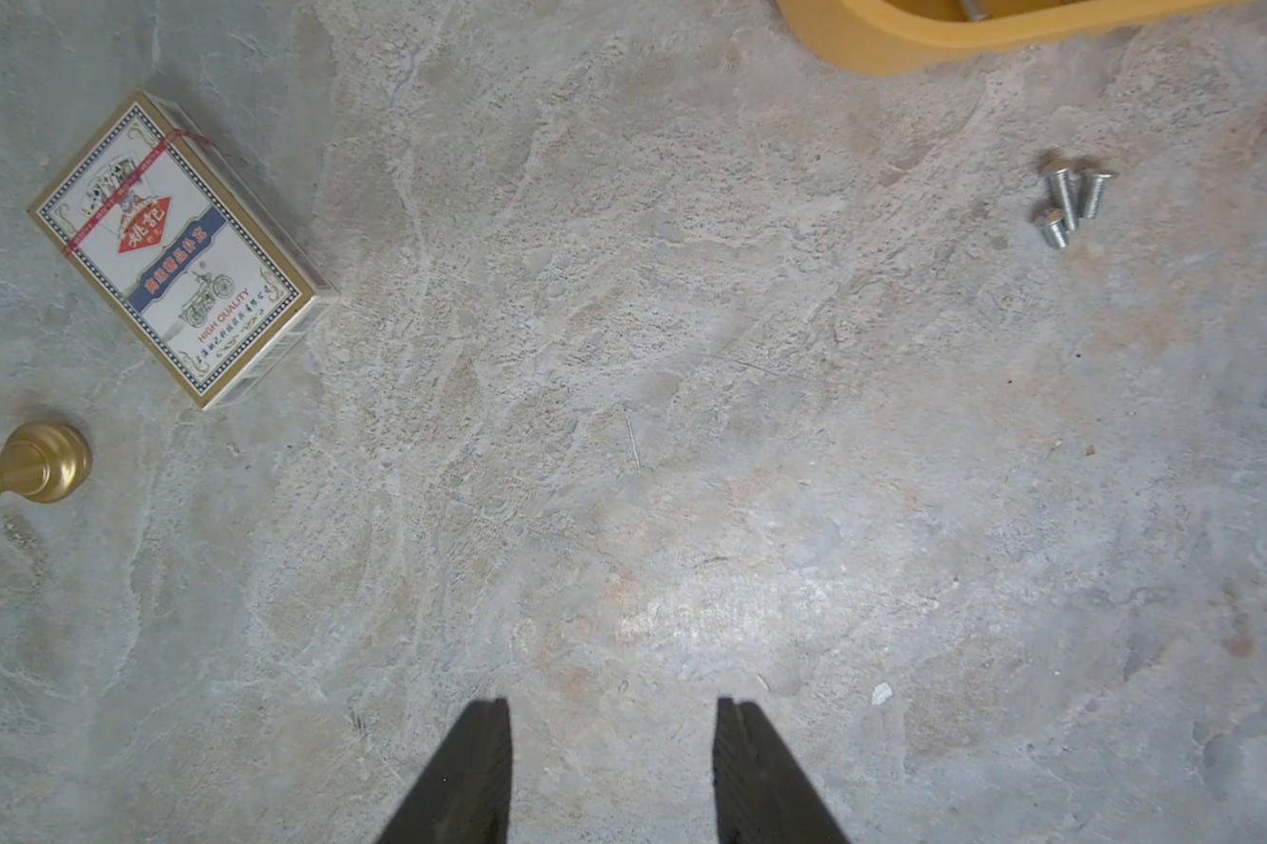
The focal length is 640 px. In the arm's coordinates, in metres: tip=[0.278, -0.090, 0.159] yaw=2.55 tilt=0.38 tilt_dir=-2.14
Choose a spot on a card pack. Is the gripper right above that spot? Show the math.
Card pack: at (177, 249)
Going straight down, the gripper lands at: (627, 458)
Offset right in the image ≈ -0.152 m
Offset up in the image ≈ 0.072 m
Image right, in the arm's axes = (cos(yaw), sin(yaw)) = (cos(2.55), sin(2.55)) = (-0.830, 0.558)
Image up, in the arm's axes = (-sin(yaw), cos(yaw)) = (-0.558, -0.830)
Move = offset right × image right + offset up × image up = -0.152 × (-0.830, 0.558) + 0.072 × (-0.558, -0.830) = (0.086, -0.145) m
Goal = tip + move = (0.278, -0.090) + (0.086, -0.145) = (0.364, -0.235) m
Length of the move = √(0.086² + (-0.145)²) = 0.169 m
Lined up (within 0.02 m)? 0.169 ≥ 0.02, so no
